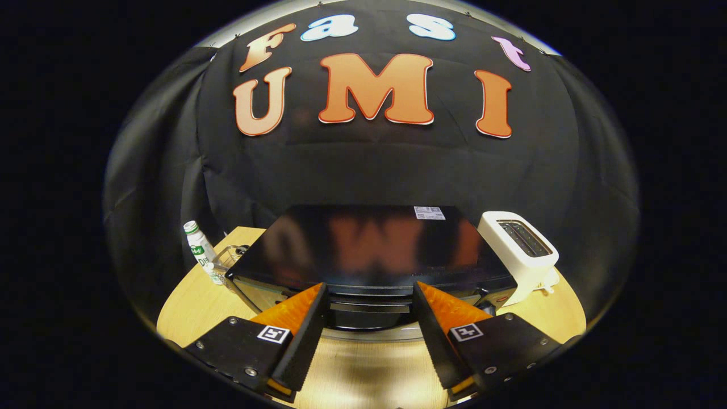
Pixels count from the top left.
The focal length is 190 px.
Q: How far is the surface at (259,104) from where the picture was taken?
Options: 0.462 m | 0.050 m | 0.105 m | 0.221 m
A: 0.462 m
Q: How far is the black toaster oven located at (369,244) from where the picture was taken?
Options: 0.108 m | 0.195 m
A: 0.195 m
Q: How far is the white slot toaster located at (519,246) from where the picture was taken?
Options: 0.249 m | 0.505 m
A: 0.249 m
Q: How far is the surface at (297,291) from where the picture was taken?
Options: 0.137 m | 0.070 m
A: 0.137 m
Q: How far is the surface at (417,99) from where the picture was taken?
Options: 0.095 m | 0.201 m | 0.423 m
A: 0.423 m
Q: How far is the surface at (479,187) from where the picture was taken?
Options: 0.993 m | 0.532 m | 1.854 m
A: 0.532 m
